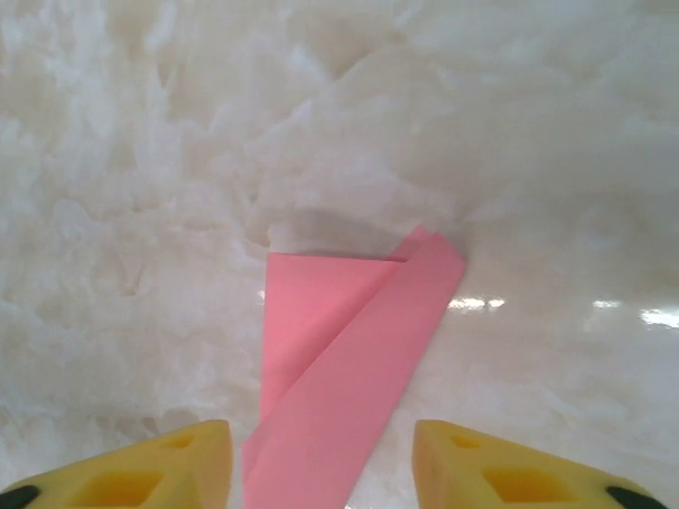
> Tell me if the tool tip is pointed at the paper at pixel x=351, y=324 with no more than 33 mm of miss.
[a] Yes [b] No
a
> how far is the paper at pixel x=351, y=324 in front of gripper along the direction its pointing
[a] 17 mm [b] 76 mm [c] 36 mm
b
